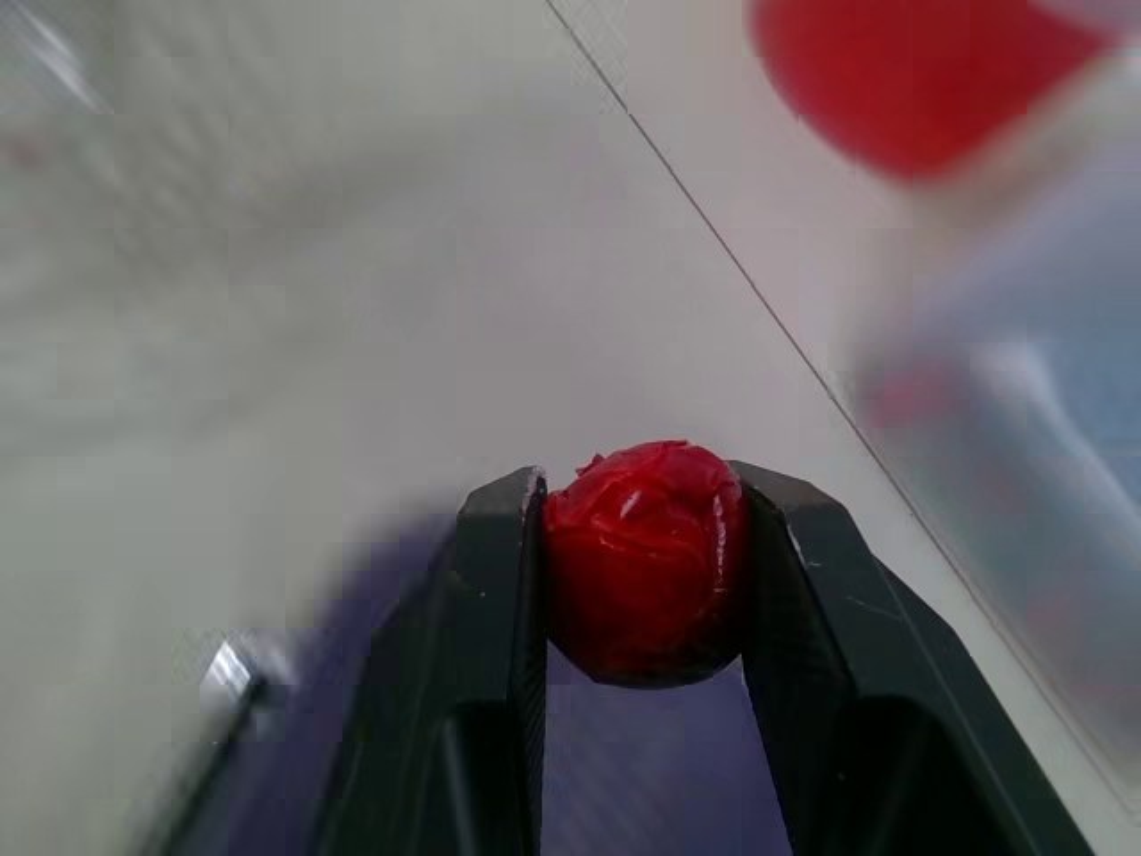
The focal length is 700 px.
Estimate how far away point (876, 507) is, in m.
0.276
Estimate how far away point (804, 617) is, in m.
0.064
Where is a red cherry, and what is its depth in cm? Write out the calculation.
Location: (648, 535)
Edges: (645, 444), (645, 683)
Span in the image = 683 - 444 = 239 px
Physical span ≈ 2.7 cm
Depth = focal length × physical span / span in the image = 700 × 2.7 / 239 = 7.9 cm
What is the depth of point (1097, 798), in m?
0.263
